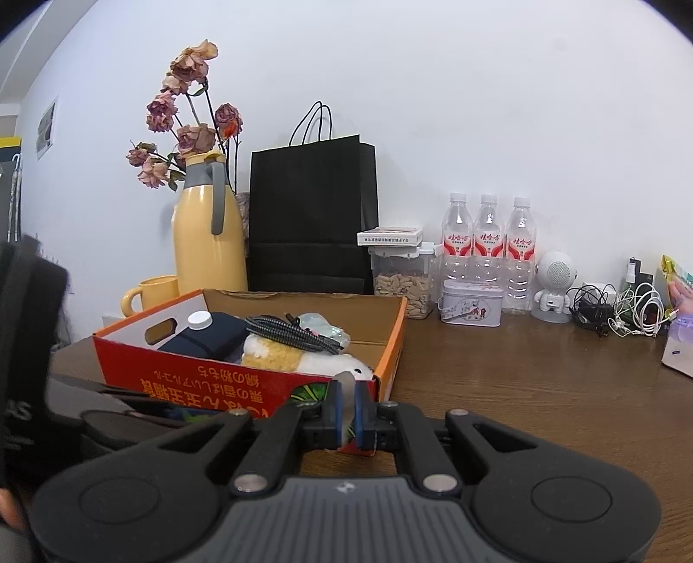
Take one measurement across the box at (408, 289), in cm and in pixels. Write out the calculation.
Real size ≈ 12.4 cm
Opposite edges: (405, 246), (411, 318)
Size in pixels = √((411 − 405)² + (318 − 246)²) = 72 px
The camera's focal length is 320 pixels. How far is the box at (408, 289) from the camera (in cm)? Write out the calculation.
Depth = focal length × real size / size in pixels = 320 × 12.4 / 72 = 55.1 cm
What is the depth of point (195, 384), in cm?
25.0
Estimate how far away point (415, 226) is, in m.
0.637
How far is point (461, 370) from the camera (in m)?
0.366
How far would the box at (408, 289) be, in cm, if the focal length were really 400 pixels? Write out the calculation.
Depth = focal length × real size / size in pixels = 400 × 12.4 / 72 = 68.9 cm
